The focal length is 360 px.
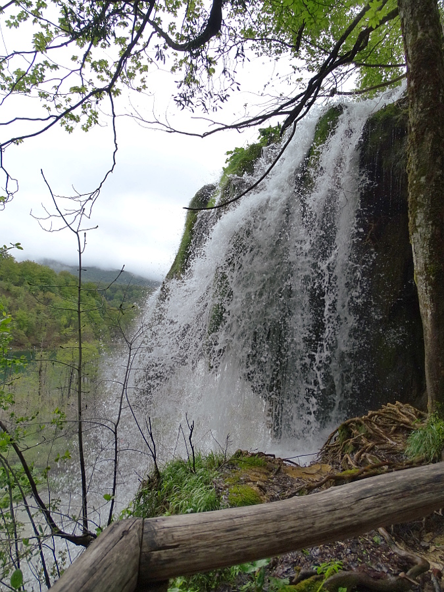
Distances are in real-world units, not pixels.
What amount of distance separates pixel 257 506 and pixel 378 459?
261cm

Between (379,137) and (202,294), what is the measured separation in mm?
4589

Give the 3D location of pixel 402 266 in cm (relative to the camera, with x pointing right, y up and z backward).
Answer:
(316, 52, -628)

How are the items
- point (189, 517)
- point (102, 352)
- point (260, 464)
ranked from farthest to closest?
point (102, 352), point (260, 464), point (189, 517)

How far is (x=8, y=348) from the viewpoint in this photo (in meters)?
4.12

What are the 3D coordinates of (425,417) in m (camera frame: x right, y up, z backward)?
(2.24, -1.33, -3.94)

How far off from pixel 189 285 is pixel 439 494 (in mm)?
6604

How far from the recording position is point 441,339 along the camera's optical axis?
3188 mm

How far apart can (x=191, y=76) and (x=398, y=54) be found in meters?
6.23

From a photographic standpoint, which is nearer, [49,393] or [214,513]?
[214,513]

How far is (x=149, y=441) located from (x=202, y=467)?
4.00m

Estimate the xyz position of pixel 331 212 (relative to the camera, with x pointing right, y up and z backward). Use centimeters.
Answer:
(207, 158, -682)

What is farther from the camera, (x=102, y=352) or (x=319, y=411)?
(x=102, y=352)

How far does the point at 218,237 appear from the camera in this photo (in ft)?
24.3

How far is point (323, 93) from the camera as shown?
5398 mm

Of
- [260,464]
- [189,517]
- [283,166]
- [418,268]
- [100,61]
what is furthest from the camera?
[283,166]

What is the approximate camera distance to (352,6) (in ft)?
19.4

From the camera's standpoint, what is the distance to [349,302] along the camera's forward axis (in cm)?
647

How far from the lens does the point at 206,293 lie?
24.7 feet

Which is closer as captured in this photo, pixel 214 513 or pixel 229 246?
pixel 214 513

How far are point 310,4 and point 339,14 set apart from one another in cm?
206

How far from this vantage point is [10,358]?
404 cm

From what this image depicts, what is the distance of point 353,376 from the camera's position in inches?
247
